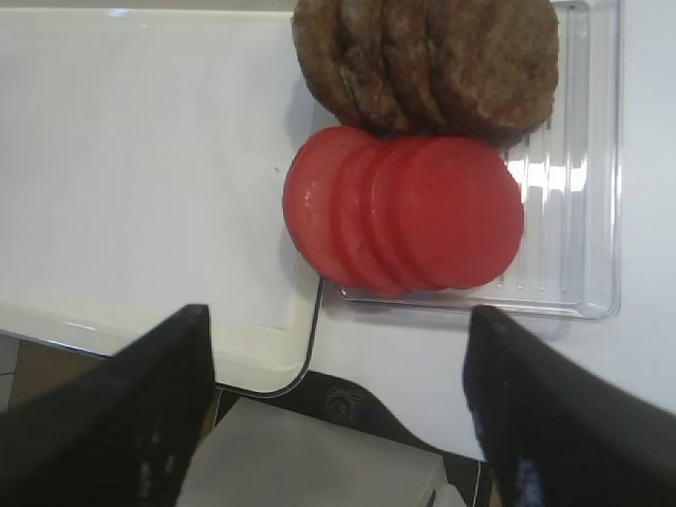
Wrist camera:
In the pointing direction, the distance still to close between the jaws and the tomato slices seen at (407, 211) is 13.2 cm.
